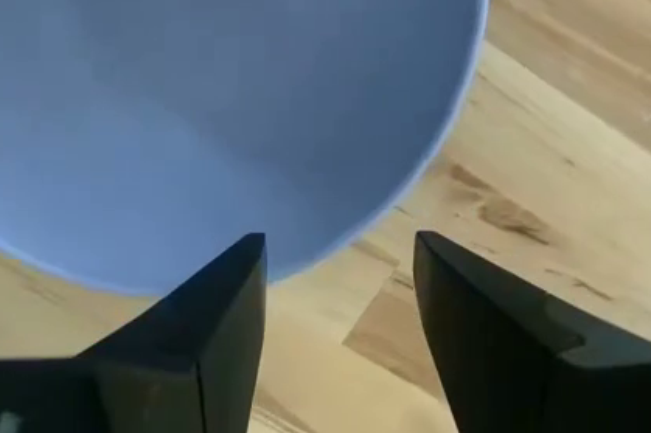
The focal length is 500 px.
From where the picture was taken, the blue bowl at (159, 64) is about 18 cm away.
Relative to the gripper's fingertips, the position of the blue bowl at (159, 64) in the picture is higher.
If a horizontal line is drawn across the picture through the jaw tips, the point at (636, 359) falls below it.
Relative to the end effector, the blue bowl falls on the left.
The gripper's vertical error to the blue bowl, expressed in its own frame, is 3 cm up.
